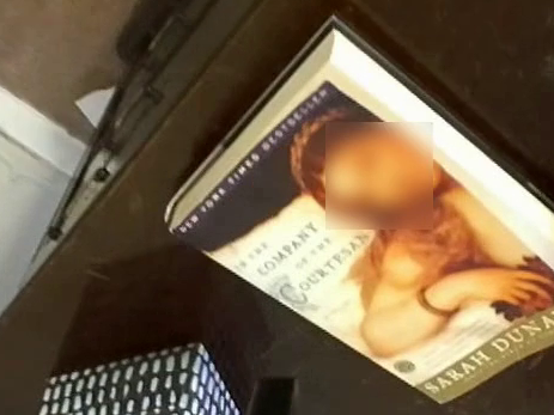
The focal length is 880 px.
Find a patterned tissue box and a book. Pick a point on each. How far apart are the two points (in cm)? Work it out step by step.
Patterned tissue box: at (137, 414), depth ≈ 52.5 cm
Book: at (349, 201), depth ≈ 44.1 cm
Gap across the image ≈ 17.5 cm
Depth gap = 52.5 - 44.1 = 8.4 cm
Total distance = √(gap across the image² + depth gap²) = √(17.5² + 8.4²) = 19.4 cm
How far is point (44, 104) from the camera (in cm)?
128.7
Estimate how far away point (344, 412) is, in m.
0.619
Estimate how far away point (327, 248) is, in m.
0.461
